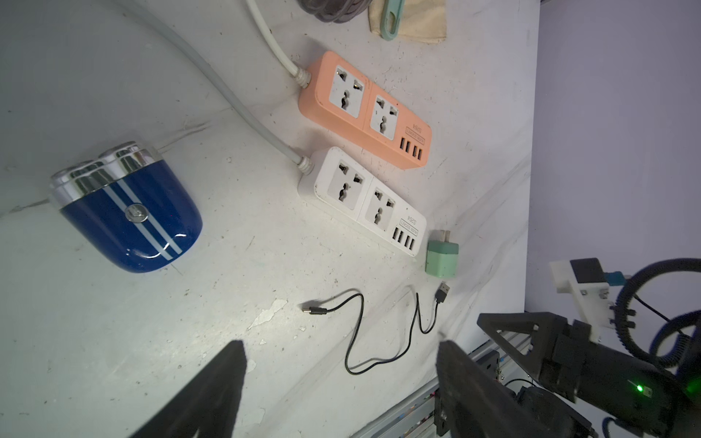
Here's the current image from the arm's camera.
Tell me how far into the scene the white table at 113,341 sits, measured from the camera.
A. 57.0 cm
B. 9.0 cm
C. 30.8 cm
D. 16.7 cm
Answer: D
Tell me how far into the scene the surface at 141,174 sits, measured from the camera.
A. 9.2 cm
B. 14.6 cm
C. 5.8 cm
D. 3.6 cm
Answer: B
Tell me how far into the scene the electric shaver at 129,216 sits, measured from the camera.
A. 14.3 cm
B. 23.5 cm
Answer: A
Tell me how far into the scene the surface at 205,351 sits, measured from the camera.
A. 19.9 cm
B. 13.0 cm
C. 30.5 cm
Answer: A
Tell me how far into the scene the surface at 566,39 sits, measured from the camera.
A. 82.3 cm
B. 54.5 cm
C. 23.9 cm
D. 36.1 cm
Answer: B
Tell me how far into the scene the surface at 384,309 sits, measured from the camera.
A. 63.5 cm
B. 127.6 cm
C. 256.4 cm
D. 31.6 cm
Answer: D
